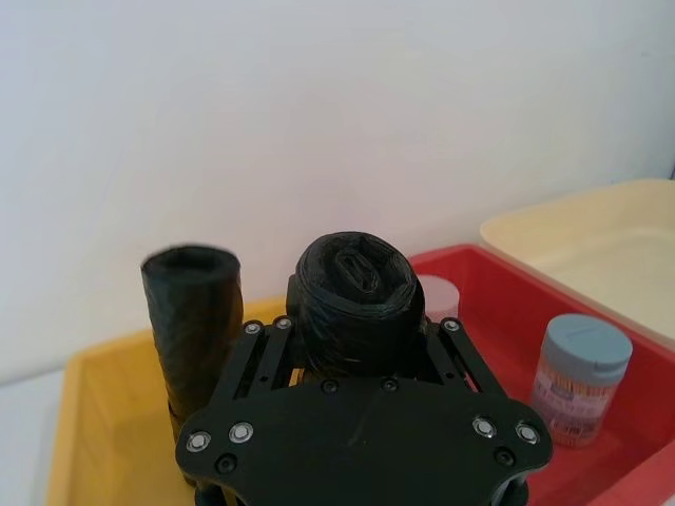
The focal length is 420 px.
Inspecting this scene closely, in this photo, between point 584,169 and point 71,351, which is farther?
point 584,169

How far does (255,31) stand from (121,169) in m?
0.16

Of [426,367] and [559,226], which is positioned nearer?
[426,367]

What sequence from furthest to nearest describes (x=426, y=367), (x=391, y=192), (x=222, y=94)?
(x=391, y=192), (x=222, y=94), (x=426, y=367)

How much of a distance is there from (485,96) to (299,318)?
1.506 feet

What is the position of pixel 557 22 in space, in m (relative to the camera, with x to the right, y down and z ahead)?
(0.276, -0.289, 0.515)

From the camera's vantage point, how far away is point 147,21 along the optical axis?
0.987 ft

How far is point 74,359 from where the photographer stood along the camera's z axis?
1.016ft

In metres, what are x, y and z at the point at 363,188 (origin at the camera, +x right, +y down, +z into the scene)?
(0.030, -0.072, 0.459)

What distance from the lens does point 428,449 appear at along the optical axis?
0.10 metres

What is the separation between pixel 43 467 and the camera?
302 millimetres

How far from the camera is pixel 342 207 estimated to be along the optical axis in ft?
1.49

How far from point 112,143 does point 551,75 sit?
534 millimetres

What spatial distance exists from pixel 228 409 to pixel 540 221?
0.52 m

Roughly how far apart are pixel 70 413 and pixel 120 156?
188 mm

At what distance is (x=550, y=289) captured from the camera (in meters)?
0.37

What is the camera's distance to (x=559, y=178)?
642 mm

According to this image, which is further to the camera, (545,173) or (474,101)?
(545,173)

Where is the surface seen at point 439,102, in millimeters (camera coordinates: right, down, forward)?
(117, -172, 474)

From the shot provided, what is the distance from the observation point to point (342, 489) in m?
0.09

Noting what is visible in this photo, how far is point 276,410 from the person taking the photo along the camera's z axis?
0.367 feet

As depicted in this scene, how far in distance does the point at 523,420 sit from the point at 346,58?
369 millimetres

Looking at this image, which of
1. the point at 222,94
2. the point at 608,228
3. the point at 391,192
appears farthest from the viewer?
the point at 608,228
